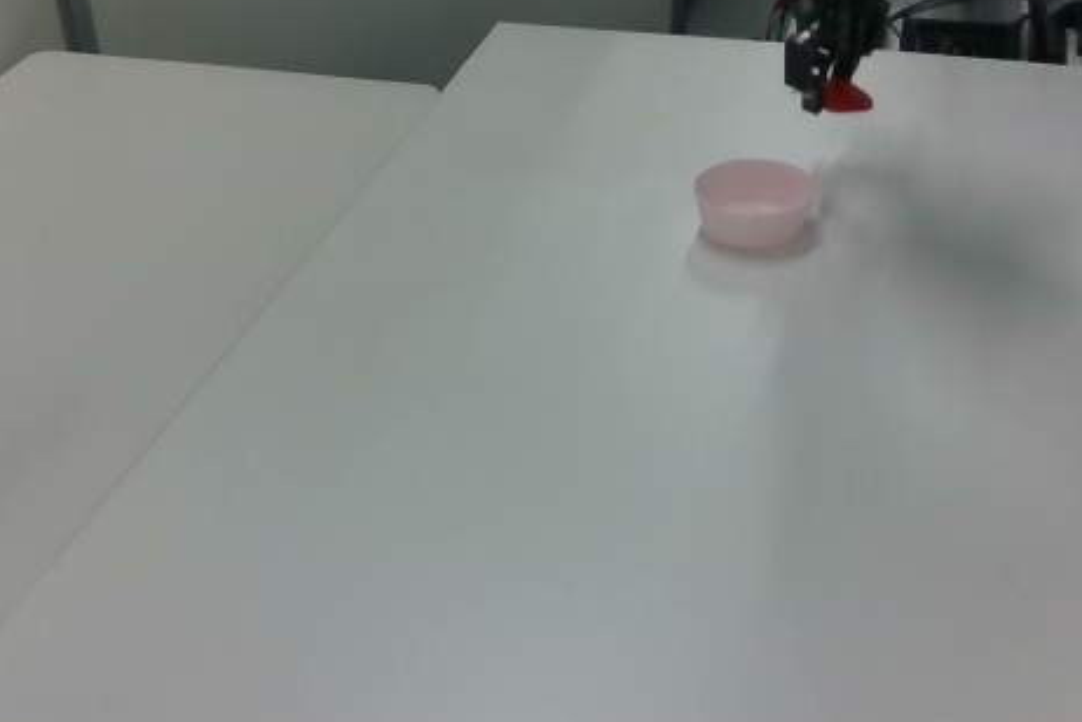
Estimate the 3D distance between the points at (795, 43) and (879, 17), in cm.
11.9
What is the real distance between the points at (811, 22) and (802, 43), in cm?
2.8
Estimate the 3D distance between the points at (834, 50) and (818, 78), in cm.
3.3
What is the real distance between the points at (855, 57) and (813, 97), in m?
0.061
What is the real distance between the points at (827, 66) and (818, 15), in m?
0.057
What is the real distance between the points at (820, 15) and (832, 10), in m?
0.014
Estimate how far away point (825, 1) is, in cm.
139.4
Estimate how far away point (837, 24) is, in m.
1.418
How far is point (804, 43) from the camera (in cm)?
140.5
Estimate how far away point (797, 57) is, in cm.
142.2
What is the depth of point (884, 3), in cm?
145.9
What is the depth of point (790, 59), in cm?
143.2
